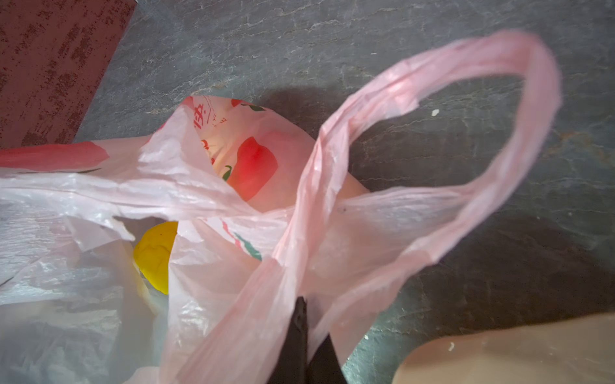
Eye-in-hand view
Input: I'm checking: pixel [531, 83] further than 12 cm from the camera?
Output: yes
Input: Work out how far pixel [526, 306] is from the camera's viewpoint.
Output: 16.0 cm
Input: distance from camera to pixel [507, 208]?
Output: 17.7 cm
Input: Who is nearer to the camera, pixel [511, 295] or pixel [45, 104]?
Output: pixel [511, 295]
Input: How far does pixel [285, 364] lie from the point of view of this shot?
Output: 6.2 cm
